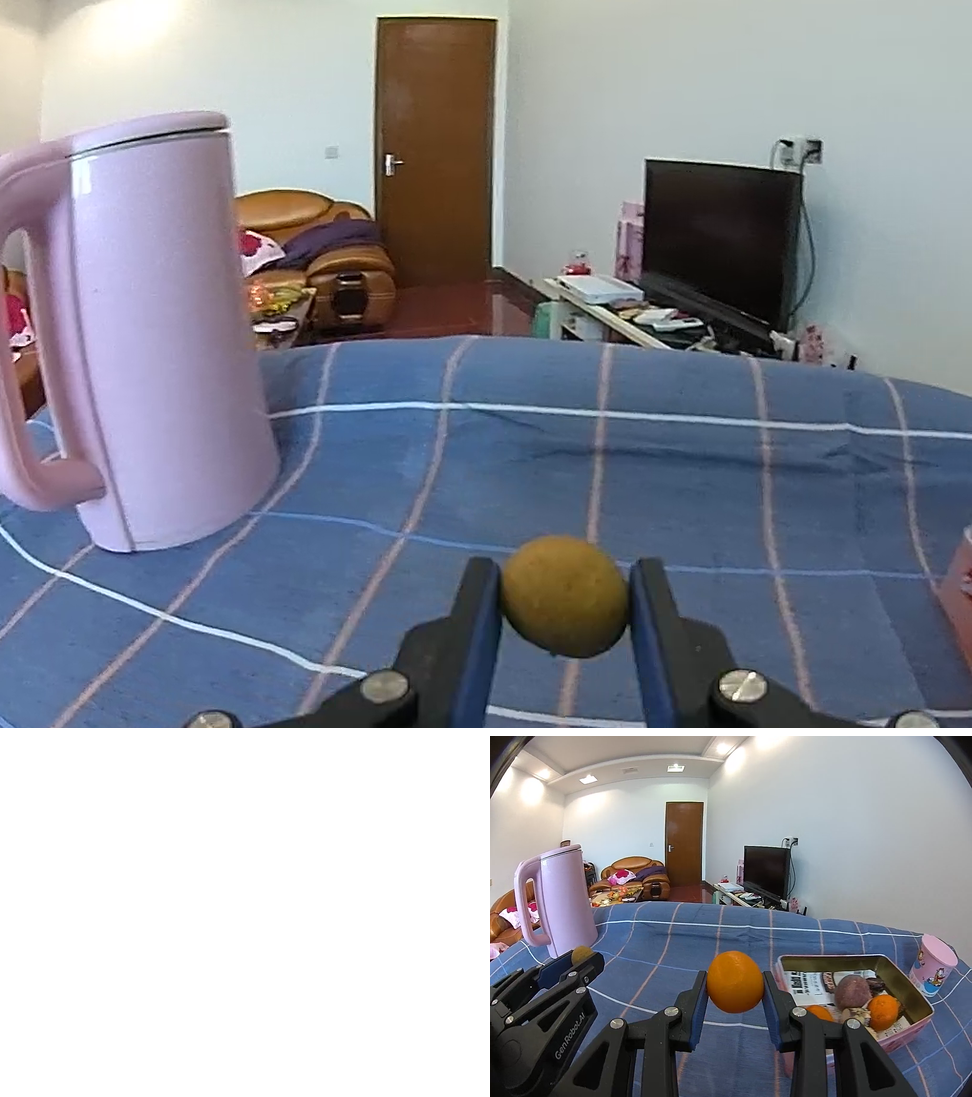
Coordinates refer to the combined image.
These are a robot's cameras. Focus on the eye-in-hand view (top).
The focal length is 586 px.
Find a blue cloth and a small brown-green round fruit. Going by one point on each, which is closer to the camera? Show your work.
Blue cloth: at (676, 473), depth: about 30.3 cm
Small brown-green round fruit: at (564, 595), depth: about 10.7 cm
Depths: 10.7 < 30.3
Closer to the camera: small brown-green round fruit
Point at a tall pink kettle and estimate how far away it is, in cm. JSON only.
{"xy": [141, 340], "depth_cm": 21.6}
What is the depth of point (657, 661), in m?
0.089
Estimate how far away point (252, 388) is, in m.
0.293
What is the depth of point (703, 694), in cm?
8.0
